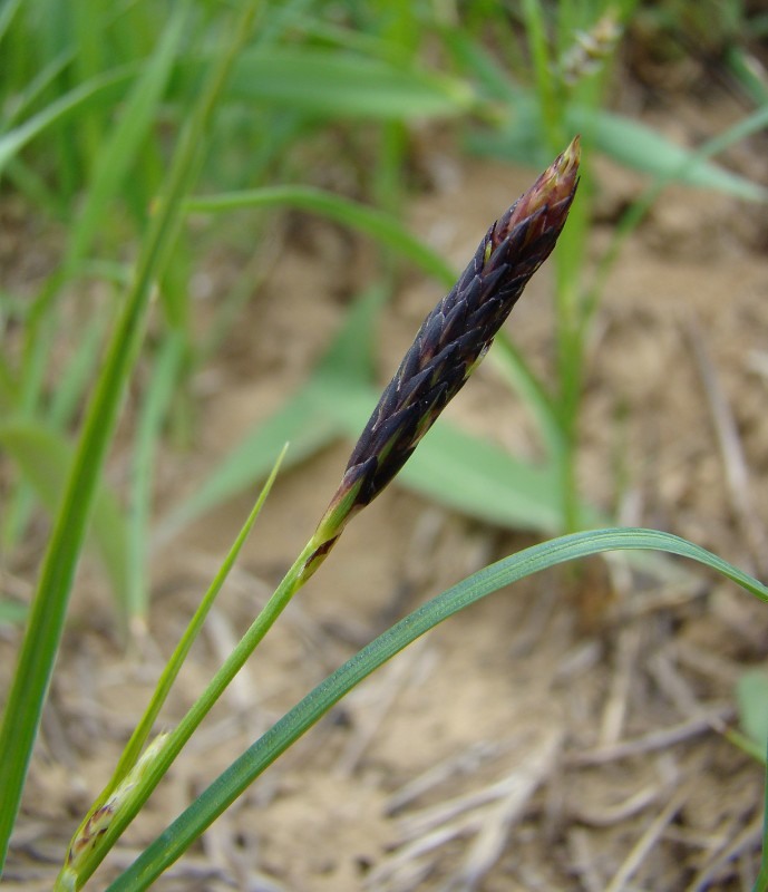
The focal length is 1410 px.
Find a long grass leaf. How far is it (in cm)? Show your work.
Position in the image: (146, 469)
Edges: (130, 626), (168, 333)
Apparent span = sqrt((168 - 130)^2 + (626 - 333)^2) = 295 px
True span: about 2.5 cm
Distance = focal length * true span / apparent span = 1410 * 2.5 / 295 = 11.9 cm
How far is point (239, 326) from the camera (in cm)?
14.4
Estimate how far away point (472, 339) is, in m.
0.068
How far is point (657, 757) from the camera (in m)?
0.104
